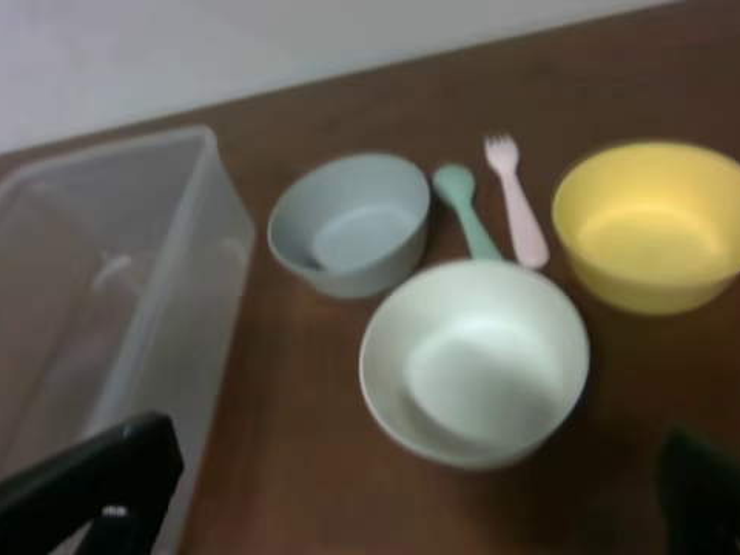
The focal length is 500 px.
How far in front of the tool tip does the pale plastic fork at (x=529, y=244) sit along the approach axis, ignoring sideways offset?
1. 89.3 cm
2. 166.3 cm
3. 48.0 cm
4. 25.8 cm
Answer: 4
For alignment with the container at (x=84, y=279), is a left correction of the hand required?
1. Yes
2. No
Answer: 1
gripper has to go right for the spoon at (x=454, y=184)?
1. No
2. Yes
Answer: 2
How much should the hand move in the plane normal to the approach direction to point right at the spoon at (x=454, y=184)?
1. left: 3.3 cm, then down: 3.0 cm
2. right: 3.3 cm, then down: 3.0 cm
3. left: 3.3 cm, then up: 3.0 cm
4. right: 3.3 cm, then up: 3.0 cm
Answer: 2
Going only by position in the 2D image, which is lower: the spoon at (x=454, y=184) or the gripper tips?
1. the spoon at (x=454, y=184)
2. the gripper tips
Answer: 2
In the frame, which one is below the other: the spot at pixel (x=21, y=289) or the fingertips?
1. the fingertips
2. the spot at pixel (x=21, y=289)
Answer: 1
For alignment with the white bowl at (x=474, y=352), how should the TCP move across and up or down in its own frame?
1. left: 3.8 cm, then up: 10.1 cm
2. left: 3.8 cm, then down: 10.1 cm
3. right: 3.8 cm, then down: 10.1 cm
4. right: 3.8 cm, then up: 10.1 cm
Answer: 3
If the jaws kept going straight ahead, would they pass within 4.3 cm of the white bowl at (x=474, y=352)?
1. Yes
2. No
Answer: 2
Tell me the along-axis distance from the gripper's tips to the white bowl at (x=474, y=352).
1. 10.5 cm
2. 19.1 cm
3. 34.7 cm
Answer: 2
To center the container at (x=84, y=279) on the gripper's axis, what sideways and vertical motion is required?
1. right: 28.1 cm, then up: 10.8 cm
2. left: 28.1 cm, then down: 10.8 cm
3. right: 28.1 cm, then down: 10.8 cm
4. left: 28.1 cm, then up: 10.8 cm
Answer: 2
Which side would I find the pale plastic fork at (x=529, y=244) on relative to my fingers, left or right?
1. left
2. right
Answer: 2
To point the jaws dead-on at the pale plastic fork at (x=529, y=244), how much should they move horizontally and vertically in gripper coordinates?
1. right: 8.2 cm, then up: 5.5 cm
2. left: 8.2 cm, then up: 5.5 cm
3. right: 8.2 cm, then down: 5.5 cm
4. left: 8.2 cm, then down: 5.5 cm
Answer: 3
